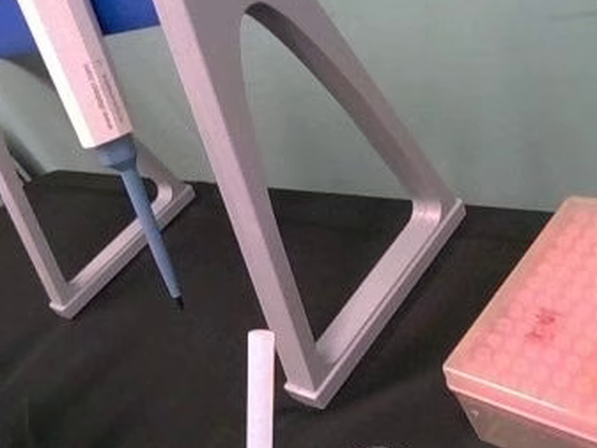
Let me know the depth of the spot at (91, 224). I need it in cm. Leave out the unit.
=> 69.3
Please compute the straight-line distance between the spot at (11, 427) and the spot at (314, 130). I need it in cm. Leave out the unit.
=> 59.5
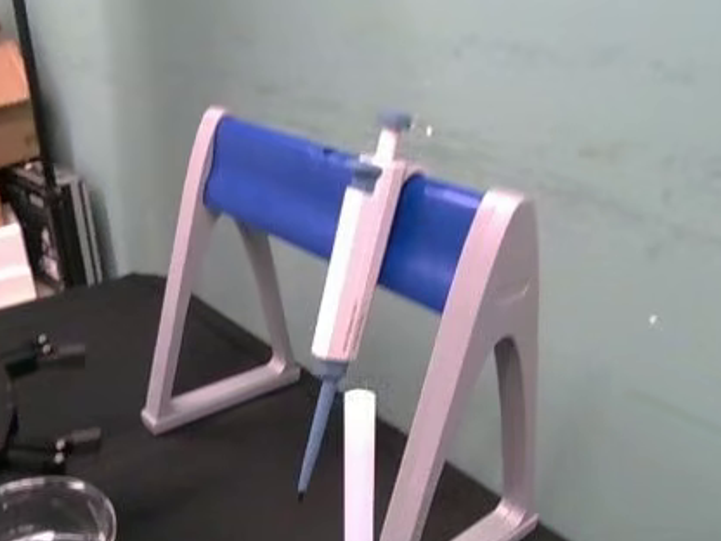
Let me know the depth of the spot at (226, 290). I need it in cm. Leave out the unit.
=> 134.0
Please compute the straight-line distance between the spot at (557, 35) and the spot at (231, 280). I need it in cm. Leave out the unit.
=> 79.9
